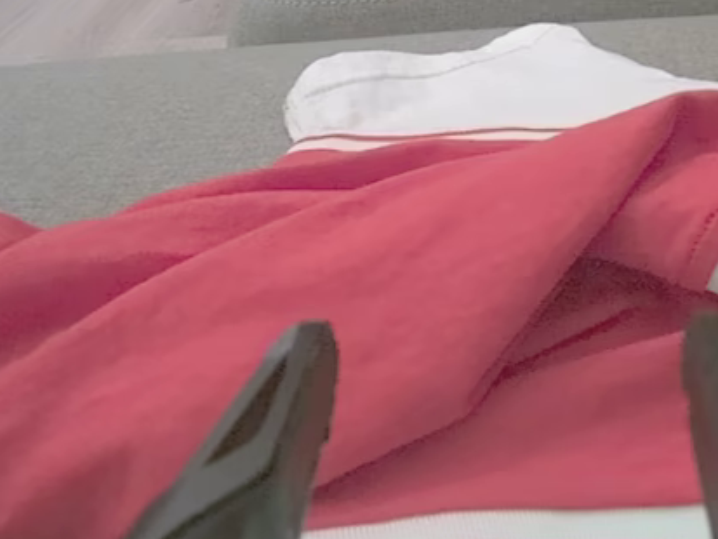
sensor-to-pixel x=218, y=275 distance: 204 mm
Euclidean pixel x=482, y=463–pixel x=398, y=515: 21 mm
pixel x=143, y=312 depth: 204 mm
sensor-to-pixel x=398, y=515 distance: 179 mm
